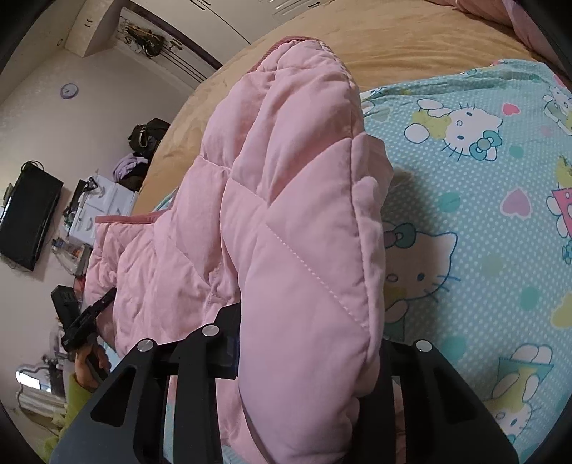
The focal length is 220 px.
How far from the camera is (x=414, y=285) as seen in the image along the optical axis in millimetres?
105

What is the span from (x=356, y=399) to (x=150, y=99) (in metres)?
3.23

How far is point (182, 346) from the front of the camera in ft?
0.22

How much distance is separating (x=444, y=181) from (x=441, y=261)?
51mm

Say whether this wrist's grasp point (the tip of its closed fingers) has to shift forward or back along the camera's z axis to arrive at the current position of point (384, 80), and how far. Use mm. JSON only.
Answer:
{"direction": "forward", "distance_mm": 100}

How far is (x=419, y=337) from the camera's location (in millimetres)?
92

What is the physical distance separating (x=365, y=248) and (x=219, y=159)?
0.421 feet

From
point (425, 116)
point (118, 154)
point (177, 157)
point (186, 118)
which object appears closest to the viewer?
point (425, 116)

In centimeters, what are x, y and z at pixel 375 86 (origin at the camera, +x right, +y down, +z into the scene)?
(12.7, -20.6, 23.5)

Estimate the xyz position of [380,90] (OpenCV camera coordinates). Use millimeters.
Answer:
(90, -135, 157)

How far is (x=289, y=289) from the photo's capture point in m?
0.07

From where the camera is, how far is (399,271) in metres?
0.11

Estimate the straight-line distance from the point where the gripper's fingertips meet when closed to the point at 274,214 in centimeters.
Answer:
6.8

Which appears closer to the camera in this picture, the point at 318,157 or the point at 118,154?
the point at 318,157

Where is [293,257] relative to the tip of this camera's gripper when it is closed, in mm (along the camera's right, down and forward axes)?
(2, -29, -60)

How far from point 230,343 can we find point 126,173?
1.94 m

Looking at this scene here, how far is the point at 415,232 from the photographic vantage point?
11.4 cm

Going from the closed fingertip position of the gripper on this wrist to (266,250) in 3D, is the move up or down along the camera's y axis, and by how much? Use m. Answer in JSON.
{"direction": "up", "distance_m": 0.031}

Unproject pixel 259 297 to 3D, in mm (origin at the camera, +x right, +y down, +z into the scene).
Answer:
(-8, 21, 71)

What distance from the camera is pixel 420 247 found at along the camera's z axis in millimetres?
109

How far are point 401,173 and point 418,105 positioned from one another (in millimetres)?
73

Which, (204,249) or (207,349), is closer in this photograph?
(207,349)

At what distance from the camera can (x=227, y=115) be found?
140mm

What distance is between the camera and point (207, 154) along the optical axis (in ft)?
0.52

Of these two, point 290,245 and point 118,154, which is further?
point 118,154

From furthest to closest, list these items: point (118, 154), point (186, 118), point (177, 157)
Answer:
point (118, 154), point (186, 118), point (177, 157)

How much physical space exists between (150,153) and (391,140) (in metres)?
2.10
